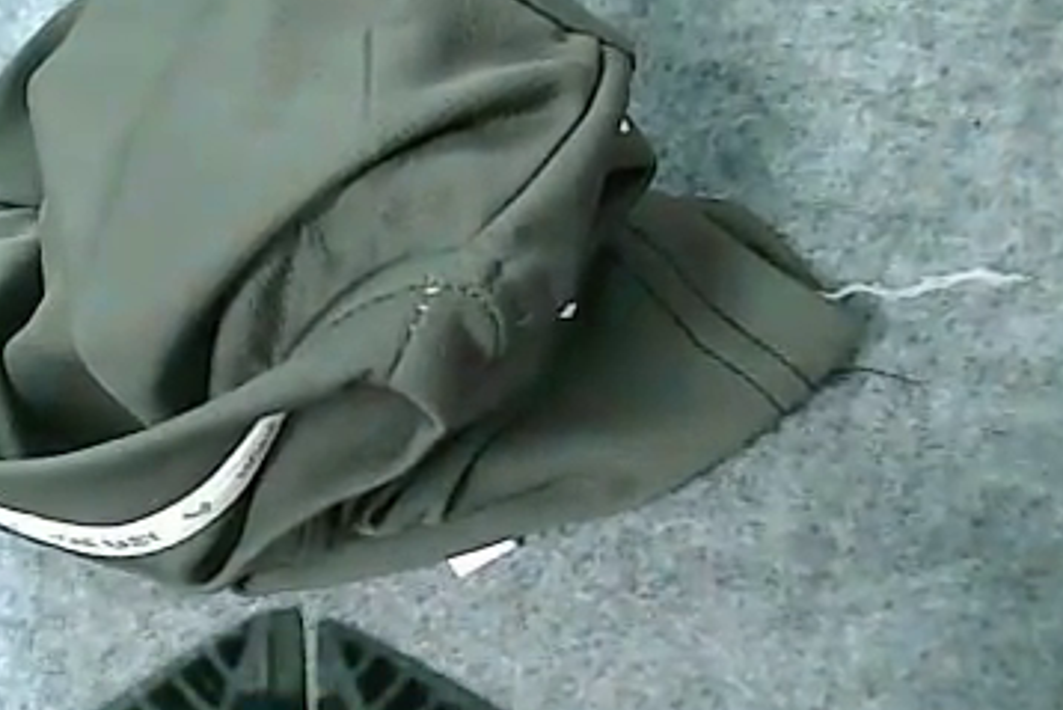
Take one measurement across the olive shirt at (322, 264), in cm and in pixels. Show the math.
Real span ~ 13.1 cm
Edge pixels: (24, 537), (593, 16)
Apparent span = sqrt((593 - 24)**2 + (537 - 16)**2) = 771 px
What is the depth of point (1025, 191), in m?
0.231
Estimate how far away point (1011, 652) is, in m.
0.215
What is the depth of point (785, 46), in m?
0.255
